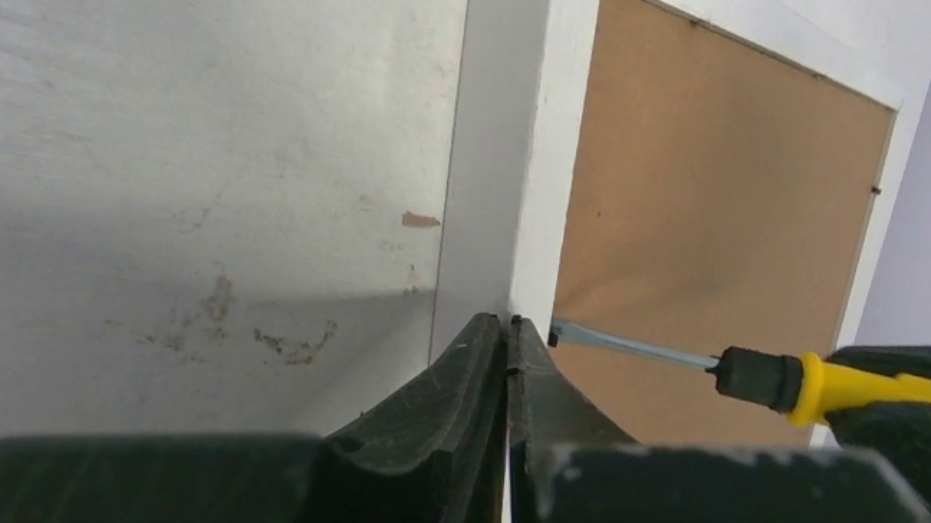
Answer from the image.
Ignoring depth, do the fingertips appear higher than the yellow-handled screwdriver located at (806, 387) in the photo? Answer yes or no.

Yes.

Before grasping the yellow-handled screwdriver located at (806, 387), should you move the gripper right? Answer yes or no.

Yes.

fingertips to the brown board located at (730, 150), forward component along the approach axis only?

Roughly 0.109 meters.

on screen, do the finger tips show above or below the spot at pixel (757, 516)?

Above.

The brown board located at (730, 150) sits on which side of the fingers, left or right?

Right.

